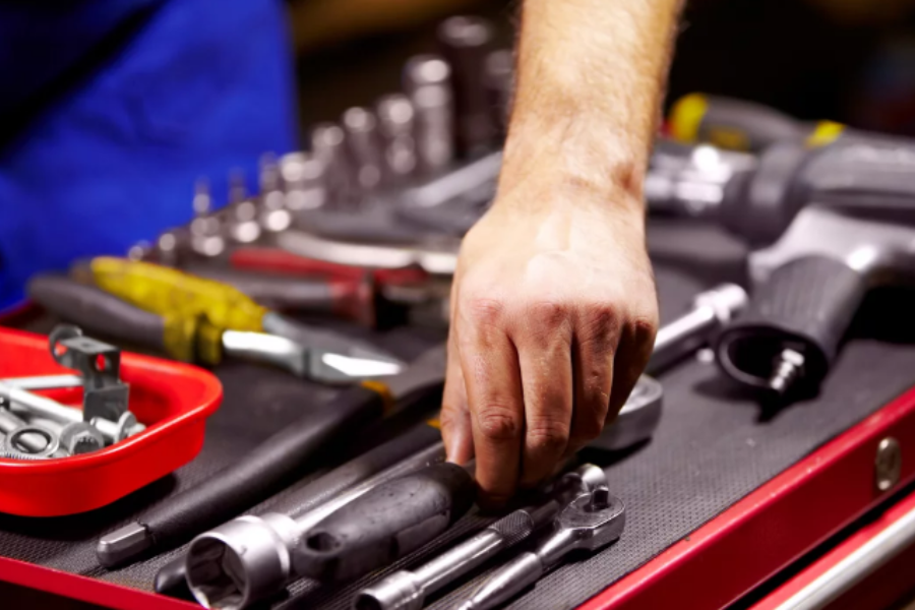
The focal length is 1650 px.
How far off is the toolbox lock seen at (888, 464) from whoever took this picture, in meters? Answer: The toolbox lock seen at (888, 464) sits about 0.667 m away.
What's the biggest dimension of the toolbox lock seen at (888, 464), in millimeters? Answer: Looks like 22 mm.
